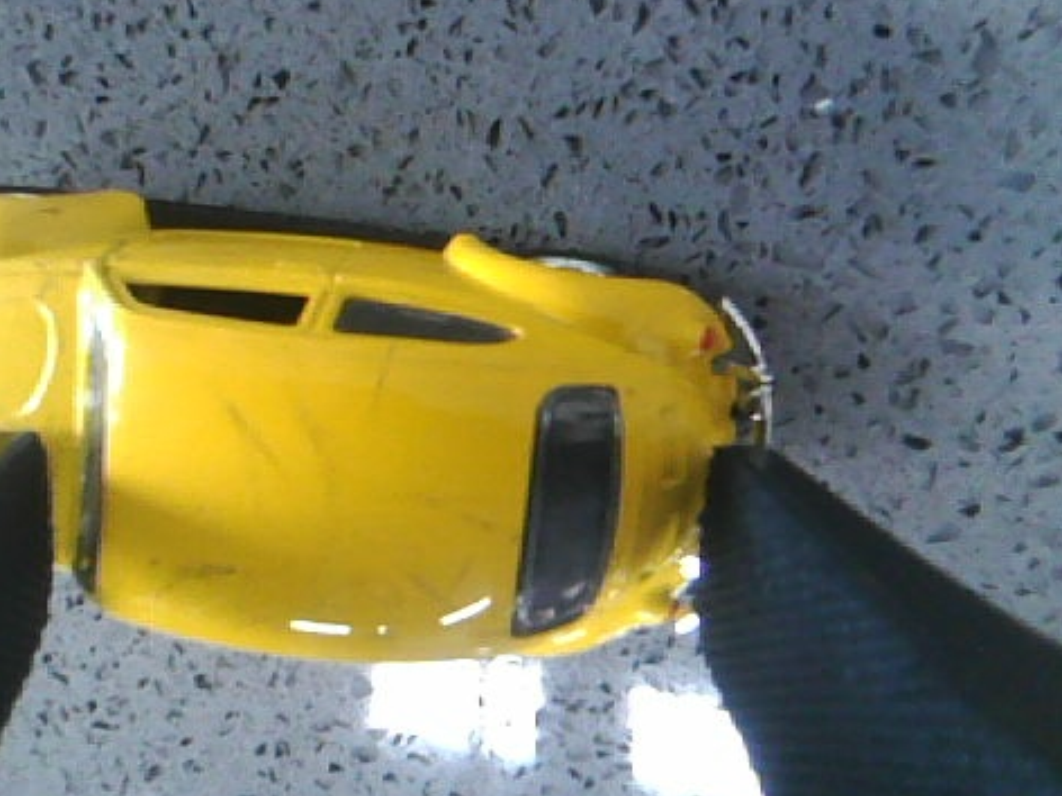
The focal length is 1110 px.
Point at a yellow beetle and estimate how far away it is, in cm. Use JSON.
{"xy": [336, 446], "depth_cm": 10.5}
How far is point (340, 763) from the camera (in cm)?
15.3
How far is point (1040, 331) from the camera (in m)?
0.13
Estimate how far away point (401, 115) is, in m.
0.14
